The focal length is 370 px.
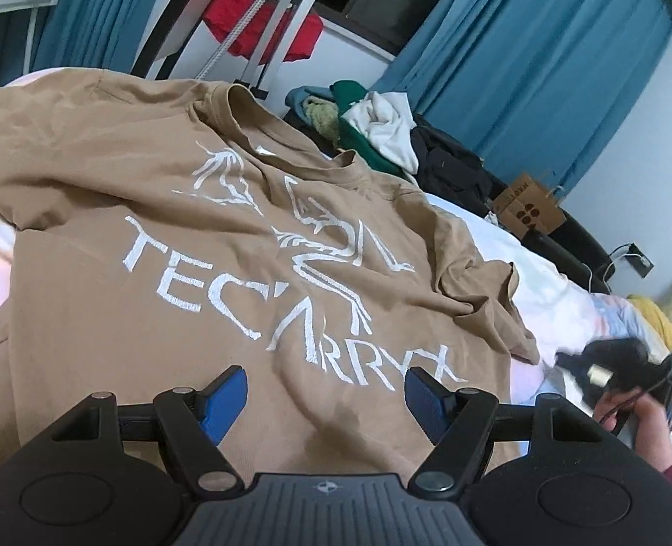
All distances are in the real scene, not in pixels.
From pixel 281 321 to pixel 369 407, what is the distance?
73 mm

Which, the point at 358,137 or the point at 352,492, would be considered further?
the point at 358,137

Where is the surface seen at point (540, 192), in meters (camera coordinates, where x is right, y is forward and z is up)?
(0.983, 1.565, 0.395)

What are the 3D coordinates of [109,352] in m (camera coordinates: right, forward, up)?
(-0.103, 0.143, -0.036)

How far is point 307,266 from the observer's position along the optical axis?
269mm

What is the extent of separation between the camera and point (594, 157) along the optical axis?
167.3 cm

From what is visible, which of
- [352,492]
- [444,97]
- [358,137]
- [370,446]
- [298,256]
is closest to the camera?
[352,492]

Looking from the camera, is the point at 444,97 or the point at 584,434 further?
the point at 444,97

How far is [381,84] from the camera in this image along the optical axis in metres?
1.456

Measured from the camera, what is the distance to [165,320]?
17.5 cm

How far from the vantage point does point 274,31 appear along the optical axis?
982 mm

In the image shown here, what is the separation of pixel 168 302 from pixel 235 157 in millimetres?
167

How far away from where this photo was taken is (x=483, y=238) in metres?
0.596

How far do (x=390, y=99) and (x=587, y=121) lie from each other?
1.259 metres

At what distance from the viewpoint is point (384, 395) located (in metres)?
0.222

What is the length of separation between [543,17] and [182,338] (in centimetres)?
195.4

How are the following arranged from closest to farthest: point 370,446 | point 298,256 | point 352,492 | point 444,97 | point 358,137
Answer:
point 352,492 < point 370,446 < point 298,256 < point 358,137 < point 444,97

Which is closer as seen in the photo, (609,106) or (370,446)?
(370,446)

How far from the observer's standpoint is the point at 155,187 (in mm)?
215

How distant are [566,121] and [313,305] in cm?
201.5

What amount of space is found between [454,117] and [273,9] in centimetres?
97.7

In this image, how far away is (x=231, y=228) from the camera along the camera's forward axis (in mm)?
250

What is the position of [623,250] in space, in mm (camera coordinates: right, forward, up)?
(1450, 1455, 127)
